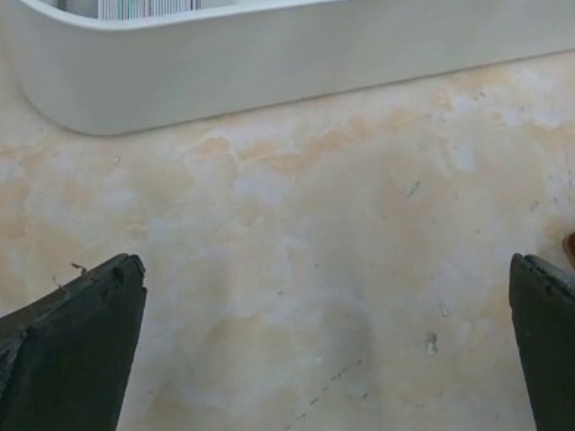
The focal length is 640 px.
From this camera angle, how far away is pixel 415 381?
24.3 cm

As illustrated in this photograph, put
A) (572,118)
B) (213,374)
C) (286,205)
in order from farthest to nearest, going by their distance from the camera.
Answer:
(572,118), (286,205), (213,374)

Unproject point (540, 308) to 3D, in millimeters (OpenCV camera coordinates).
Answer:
(51, 19, 125)

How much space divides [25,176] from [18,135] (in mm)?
16

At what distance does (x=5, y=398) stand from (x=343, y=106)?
0.671 feet

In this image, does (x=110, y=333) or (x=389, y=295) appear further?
(x=389, y=295)

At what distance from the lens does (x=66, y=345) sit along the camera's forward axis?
10.9cm

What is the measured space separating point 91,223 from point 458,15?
152 millimetres

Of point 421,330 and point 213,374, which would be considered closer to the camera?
point 213,374

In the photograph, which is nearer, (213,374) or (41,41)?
(41,41)

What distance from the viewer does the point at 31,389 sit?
0.316 ft

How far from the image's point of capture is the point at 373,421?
233 millimetres

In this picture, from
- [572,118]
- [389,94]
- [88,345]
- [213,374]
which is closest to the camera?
[88,345]

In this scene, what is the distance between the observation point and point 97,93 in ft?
0.65

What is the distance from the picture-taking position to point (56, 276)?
0.713 ft

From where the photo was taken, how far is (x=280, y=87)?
240mm

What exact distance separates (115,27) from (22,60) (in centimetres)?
4.6

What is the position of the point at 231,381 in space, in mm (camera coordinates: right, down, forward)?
(-19, 57, 223)

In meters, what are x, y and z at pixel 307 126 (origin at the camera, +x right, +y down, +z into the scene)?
(0.009, -0.037, 0.262)

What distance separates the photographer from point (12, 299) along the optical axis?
21.2 cm

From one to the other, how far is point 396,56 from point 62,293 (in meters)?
0.17

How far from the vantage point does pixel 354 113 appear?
270 mm

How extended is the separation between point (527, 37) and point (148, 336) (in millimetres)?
204
